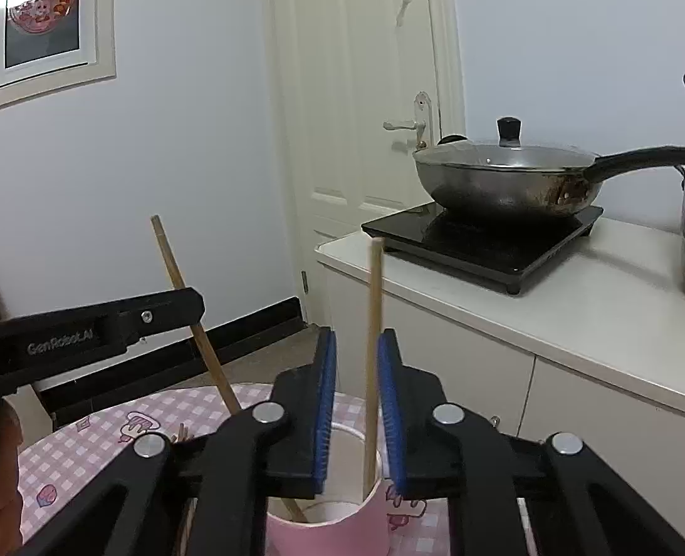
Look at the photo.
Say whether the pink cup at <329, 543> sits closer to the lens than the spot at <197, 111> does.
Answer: Yes.
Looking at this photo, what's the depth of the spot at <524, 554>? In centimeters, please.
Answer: It's roughly 4cm from the lens.
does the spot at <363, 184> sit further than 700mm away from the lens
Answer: Yes.
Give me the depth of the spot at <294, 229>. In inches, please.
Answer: Somewhere near 69in.
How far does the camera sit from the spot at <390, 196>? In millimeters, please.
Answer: It's about 1177mm away.
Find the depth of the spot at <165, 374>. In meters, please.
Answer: Somewhere near 1.58m.
